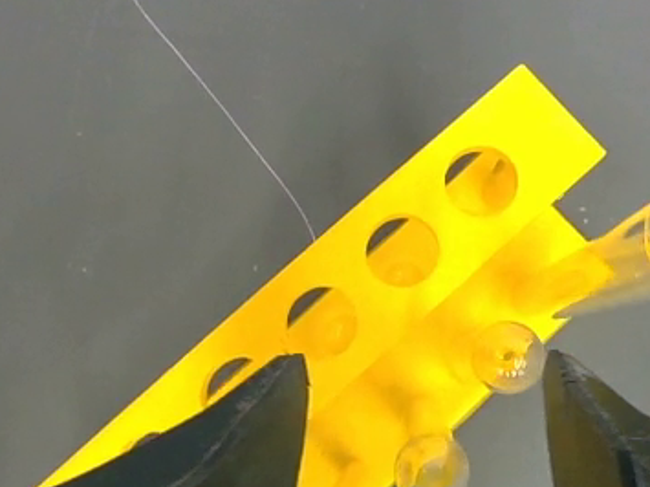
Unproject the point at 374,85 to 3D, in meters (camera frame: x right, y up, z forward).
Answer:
(0.022, 0.069, 0.317)

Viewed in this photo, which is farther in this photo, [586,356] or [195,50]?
[195,50]

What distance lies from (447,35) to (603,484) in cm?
25.7

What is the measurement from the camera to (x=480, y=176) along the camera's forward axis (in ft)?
0.73

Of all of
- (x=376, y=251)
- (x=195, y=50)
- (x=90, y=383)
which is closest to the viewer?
(x=376, y=251)

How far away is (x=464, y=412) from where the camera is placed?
0.905ft

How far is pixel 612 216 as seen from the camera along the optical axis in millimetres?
294

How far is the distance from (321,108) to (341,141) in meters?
0.02

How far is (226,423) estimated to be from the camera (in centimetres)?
10.5

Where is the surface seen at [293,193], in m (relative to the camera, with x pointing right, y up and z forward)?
(-0.013, 0.021, 0.312)

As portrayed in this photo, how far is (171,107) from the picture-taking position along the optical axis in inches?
12.83

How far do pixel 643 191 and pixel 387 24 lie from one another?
0.13 meters

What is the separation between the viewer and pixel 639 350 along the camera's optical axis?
28.2 centimetres

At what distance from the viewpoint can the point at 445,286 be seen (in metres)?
0.20

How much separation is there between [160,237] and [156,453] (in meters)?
0.23

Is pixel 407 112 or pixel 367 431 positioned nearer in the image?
pixel 367 431

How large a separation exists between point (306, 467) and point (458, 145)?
0.14 m

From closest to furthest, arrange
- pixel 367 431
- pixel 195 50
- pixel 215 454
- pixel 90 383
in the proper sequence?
pixel 215 454, pixel 367 431, pixel 90 383, pixel 195 50

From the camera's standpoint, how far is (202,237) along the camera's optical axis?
1.028 feet

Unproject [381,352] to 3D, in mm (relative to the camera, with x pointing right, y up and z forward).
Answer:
(17, -32, 206)

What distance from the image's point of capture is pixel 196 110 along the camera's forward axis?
12.76 inches

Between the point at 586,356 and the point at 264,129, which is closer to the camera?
the point at 586,356

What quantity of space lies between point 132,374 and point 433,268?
0.16 metres
